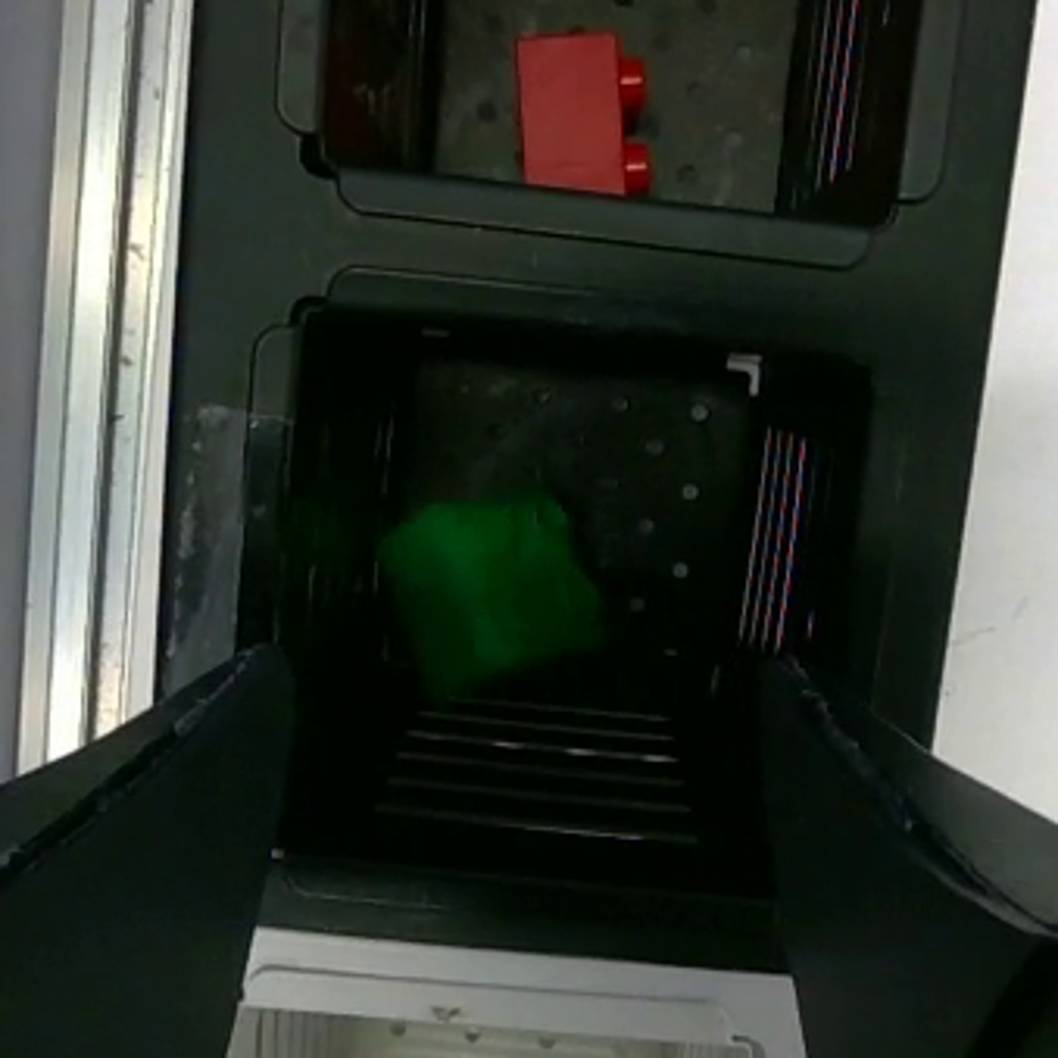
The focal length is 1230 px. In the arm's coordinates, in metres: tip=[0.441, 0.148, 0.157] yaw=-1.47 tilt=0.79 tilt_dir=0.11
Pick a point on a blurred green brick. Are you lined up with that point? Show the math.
Blurred green brick: at (488, 588)
Going straight down, the gripper lands at: (553, 568)
Gap right in the picture: about -0.012 m
Gap up in the picture: about -0.004 m
Picture right, in the arm's axes = (cos(yaw), sin(yaw)) = (cos(-1.47), sin(-1.47)) = (0.101, -0.995)
Picture up, in the arm's axes = (-sin(yaw), cos(yaw)) = (0.995, 0.101)
Move = gap right * picture right + gap up * picture up = -0.012 * (0.101, -0.995) + (-0.004) * (0.995, 0.101) = (-0.005, 0.012) m
Target = tip + move = (0.441, 0.148) + (-0.005, 0.012) = (0.436, 0.160) m
Length of the move = sqrt((-0.005)^2 + 0.012^2) = 0.013 m
Lined up (within 0.02 m)? 0.013 < 0.02, so yes
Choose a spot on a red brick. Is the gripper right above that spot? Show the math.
Red brick: at (575, 110)
Going straight down, the gripper lands at: (553, 568)
Gap right in the picture: about 0.005 m
Gap up in the picture: about 0.087 m
Picture right, in the arm's axes = (cos(yaw), sin(yaw)) = (cos(-1.47), sin(-1.47)) = (0.101, -0.995)
Picture up, in the arm's axes = (-sin(yaw), cos(yaw)) = (0.995, 0.101)
Move = gap right * picture right + gap up * picture up = 0.005 * (0.101, -0.995) + 0.087 * (0.995, 0.101) = (0.087, 0.004) m
Target = tip + move = (0.441, 0.148) + (0.087, 0.004) = (0.528, 0.152) m
Length of the move = sqrt(0.087^2 + 0.004^2) = 0.087 m
Lined up (within 0.02 m)? 0.087 >= 0.02, so no
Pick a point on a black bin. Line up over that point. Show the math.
Black bin: at (965, 338)
Going straight down, the gripper lands at: (553, 568)
Gap right in the picture: about 0.057 m
Gap up in the picture: about 0.043 m
Picture right, in the arm's axes = (cos(yaw), sin(yaw)) = (cos(-1.47), sin(-1.47)) = (0.101, -0.995)
Picture up, in the arm's axes = (-sin(yaw), cos(yaw)) = (0.995, 0.101)
Move = gap right * picture right + gap up * picture up = 0.057 * (0.101, -0.995) + 0.043 * (0.995, 0.101) = (0.049, -0.052) m
Target = tip + move = (0.441, 0.148) + (0.049, -0.052) = (0.490, 0.096) m
Length of the move = sqrt(0.049^2 + (-0.052)^2) = 0.071 m
Lined up already (within 0.02 m)? 0.071 >= 0.02, so no
